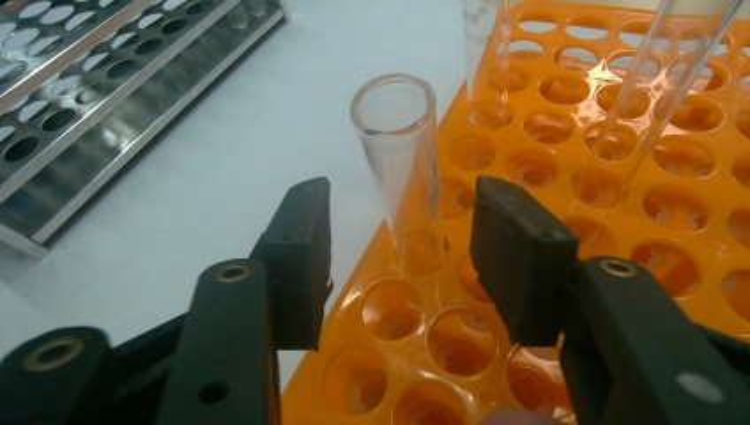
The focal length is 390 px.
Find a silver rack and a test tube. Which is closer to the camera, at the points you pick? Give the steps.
Silver rack: at (110, 62), depth ≈ 22.7 cm
Test tube: at (690, 22), depth ≈ 8.7 cm
Compare the depths: 8.7 < 22.7
Closer to the camera: test tube
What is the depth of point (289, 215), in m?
0.087
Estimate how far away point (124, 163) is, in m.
0.237
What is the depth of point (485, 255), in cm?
9.4
